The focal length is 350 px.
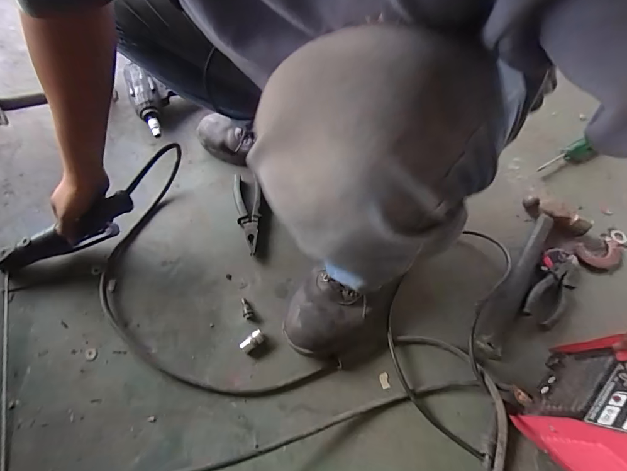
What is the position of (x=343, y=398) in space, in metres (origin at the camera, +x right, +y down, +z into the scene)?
(0.041, 0.241, 0.530)

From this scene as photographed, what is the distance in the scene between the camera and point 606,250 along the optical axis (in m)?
0.714

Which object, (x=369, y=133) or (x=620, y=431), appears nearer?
(x=369, y=133)

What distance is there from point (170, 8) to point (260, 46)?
0.230 metres

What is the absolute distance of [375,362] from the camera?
22.02 inches

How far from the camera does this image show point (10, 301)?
50.7cm

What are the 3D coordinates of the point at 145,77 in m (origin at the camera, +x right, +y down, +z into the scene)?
(-0.359, -0.338, 0.709)

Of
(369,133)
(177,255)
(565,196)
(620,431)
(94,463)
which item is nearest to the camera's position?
(369,133)

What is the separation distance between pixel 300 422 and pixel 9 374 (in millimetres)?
432

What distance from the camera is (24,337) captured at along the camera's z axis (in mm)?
495

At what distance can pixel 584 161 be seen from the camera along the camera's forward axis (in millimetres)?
830

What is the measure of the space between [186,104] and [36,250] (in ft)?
1.398

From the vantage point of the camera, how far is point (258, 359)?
1.759 ft

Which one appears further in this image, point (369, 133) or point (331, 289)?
point (331, 289)

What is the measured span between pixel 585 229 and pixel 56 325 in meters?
0.937

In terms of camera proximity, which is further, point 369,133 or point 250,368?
point 250,368

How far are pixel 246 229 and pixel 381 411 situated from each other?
361 millimetres

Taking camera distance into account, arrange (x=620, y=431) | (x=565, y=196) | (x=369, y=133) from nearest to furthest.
(x=369, y=133), (x=620, y=431), (x=565, y=196)

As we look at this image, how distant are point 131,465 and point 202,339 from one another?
0.612 feet

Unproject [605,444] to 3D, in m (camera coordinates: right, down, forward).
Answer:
(0.306, 0.222, 0.415)

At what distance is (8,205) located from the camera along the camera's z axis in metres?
0.594

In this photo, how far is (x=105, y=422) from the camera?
0.468 m

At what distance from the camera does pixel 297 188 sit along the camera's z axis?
19.0 cm
